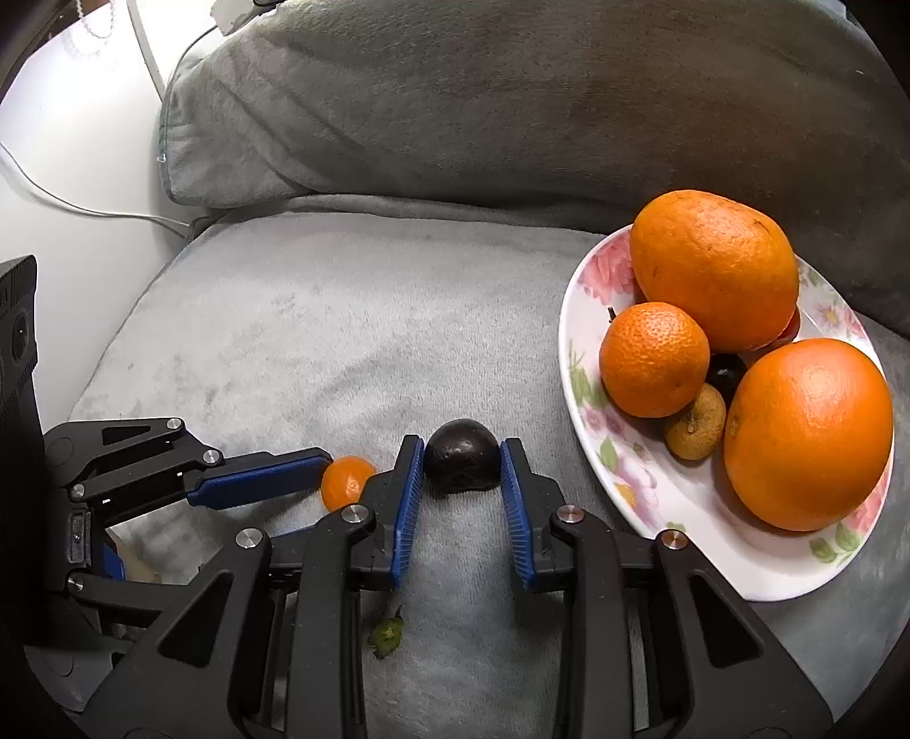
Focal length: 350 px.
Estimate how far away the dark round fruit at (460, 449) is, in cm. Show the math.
Real size: about 2.5 cm
Endpoints: (459, 419), (463, 491)
Apparent size = sqrt((463 - 459)^2 + (491 - 419)^2) = 72 px
Distance from the camera = focal length * real size / apparent size = 350 * 2.5 / 72 = 12.2 cm
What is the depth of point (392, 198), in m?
0.25
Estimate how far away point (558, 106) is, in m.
0.13
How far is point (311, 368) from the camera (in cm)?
16.8
